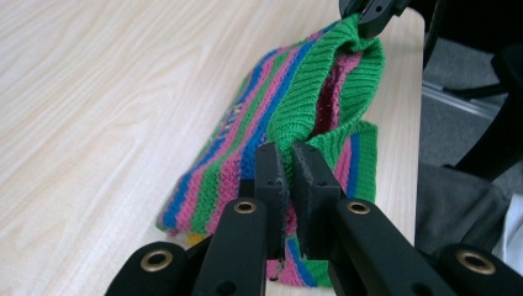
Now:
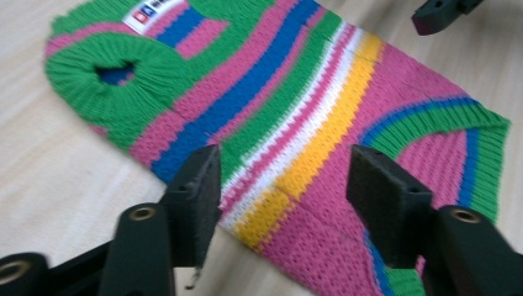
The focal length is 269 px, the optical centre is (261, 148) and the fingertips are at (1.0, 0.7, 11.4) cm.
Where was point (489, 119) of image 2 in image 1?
[363, 126]
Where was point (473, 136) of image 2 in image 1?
[355, 139]
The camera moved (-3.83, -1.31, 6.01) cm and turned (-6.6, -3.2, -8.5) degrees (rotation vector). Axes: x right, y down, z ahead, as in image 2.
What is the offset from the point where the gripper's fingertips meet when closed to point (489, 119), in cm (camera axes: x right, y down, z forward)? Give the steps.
Match in image 1: (363, 126)
Lens distortion: small
With the camera's turn undone = (363, 126) rotated by (6.6, 3.2, 8.5) degrees = (387, 111)
Shift in x = 387 - 489 = -102 px
Pixels from centre = 387 - 261 = 126 px
Depth = (focal length * move right - pixels from centre * move ahead) / shift = (269 * (-3.83) - 126 * 6.01) / (-102) = (-1030.27 - 757.26) / (-102) = -1787.53 / (-102) = 17.5 cm
Right of the camera: about 15.0 cm
Down from the camera: about -1.9 cm
Offset = (right, down, depth) - fingertips = (15.0, -1.9, 17.5) - (1.0, 0.7, 11.4) = (14.0, -2.6, 6.1) cm
Would the fingertips close on that exact spot? no
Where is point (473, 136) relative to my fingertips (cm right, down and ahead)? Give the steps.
Match in image 1: (355, 139)
Lens distortion: small
With the camera's turn undone = (355, 139) rotated by (6.6, 3.2, 8.5) degrees = (376, 123)
Shift in x = 376 - 473 = -97 px
Pixels from centre = 376 - 261 = 115 px
Depth = (focal length * move right - pixels from centre * move ahead) / shift = (269 * (-3.83) - 115 * 6.01) / (-97) = (-1030.27 - 691.15) / (-97) = -1721.42 / (-97) = 17.7 cm
Right of the camera: about 14.1 cm
Down from the camera: about -0.8 cm
Offset = (right, down, depth) - fingertips = (14.1, -0.8, 17.7) - (1.0, 0.7, 11.4) = (13.1, -1.5, 6.3) cm
Would the fingertips close on that exact spot? no
